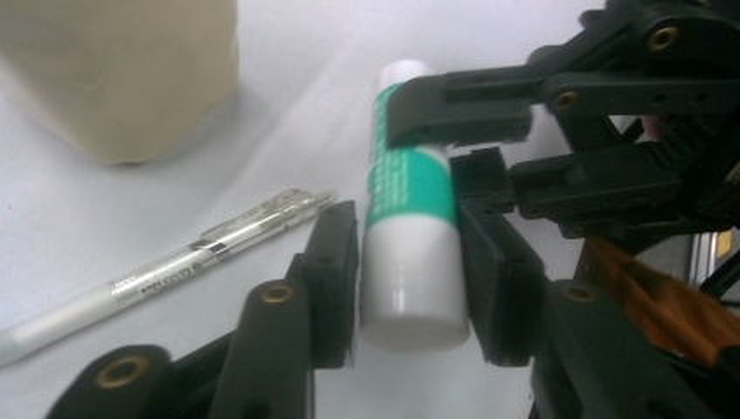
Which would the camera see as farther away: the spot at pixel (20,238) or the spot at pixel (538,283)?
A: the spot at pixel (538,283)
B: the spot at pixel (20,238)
B
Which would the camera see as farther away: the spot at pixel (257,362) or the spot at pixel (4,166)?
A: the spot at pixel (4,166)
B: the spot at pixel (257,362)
A
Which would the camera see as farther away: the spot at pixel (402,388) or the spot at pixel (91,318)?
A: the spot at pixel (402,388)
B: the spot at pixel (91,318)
A
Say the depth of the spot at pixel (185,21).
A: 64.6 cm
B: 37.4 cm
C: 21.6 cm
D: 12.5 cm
D
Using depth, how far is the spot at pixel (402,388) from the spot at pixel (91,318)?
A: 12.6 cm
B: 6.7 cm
A
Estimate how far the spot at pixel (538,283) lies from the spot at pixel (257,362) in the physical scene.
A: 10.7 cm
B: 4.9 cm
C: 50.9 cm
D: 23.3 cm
B
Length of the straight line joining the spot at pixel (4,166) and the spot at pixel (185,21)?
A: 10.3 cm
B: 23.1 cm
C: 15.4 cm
A
